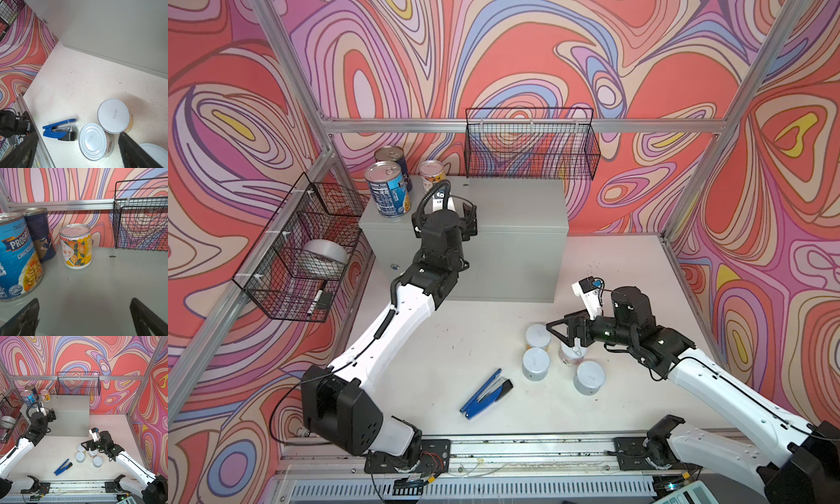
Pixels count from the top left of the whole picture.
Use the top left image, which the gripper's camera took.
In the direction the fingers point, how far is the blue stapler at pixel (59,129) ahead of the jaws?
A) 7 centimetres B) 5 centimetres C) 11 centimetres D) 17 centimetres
D
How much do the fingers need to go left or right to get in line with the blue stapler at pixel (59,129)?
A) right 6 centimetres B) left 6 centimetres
B
